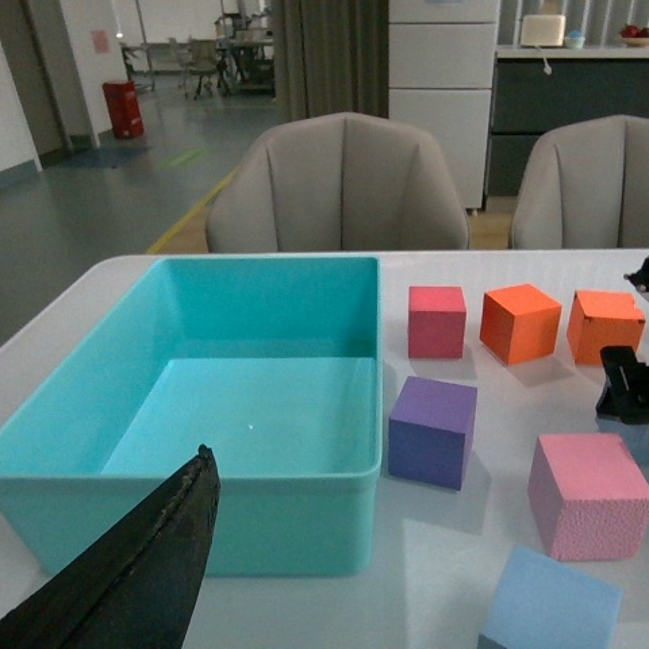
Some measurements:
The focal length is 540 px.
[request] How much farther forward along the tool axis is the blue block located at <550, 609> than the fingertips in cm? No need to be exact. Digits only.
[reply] 9
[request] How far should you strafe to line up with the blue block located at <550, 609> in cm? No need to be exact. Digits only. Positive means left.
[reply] -8
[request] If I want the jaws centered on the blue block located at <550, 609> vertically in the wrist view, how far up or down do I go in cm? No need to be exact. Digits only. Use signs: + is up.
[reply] -19
